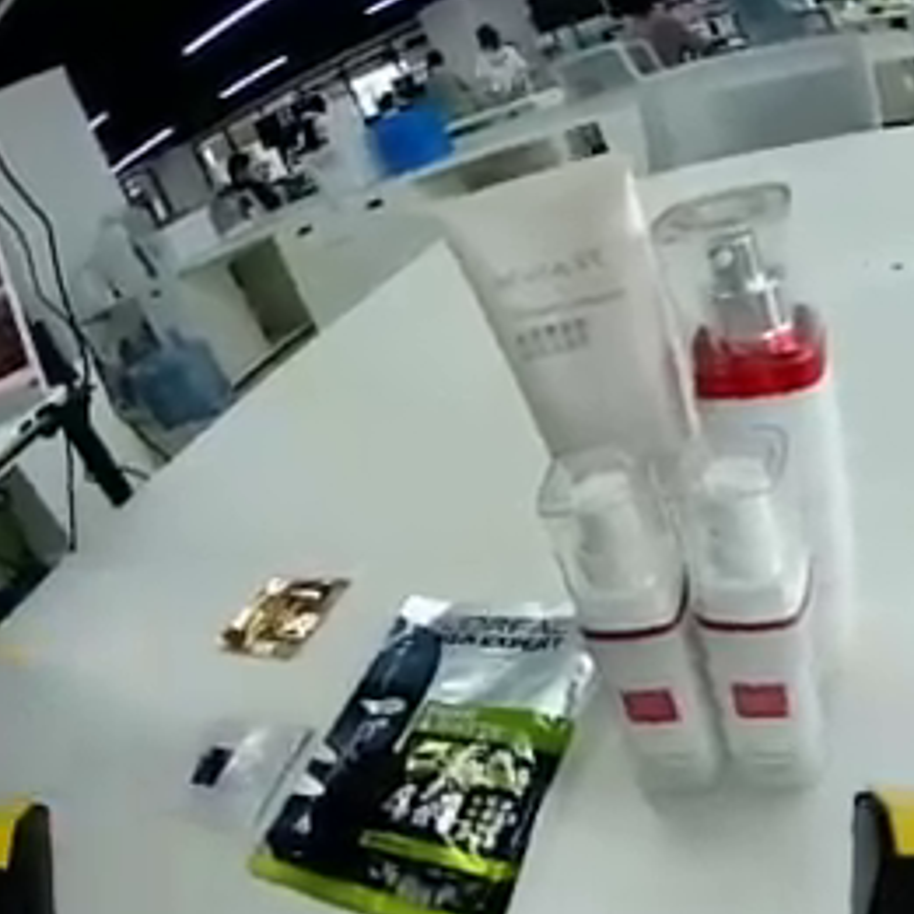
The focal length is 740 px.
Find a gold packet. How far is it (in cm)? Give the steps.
Position in the image: (278, 614)
Opposite edges: (248, 652), (323, 578)
Size in pixels = sqrt((323 - 248)**2 + (652 - 578)**2) = 105 px
Real size ~ 6.3 cm
Distance from the camera = focal length * real size / size in pixels = 740 * 6.3 / 105 = 44.4 cm
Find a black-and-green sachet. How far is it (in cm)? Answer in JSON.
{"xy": [442, 775], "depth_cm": 26.6}
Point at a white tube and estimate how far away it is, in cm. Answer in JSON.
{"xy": [572, 334], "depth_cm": 20.6}
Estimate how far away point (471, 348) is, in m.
0.674
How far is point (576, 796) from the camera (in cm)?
23.8
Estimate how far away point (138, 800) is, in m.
0.322
